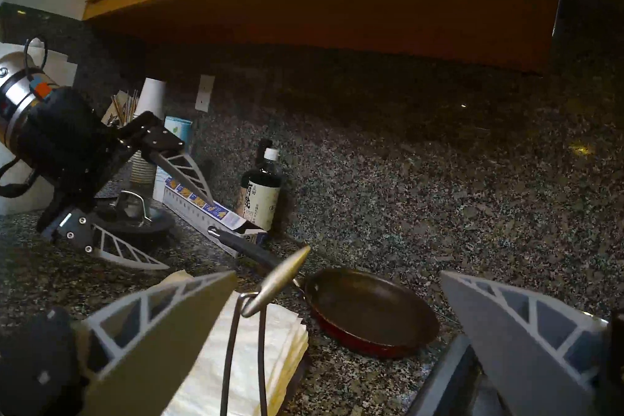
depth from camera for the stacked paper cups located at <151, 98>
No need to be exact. 77 cm
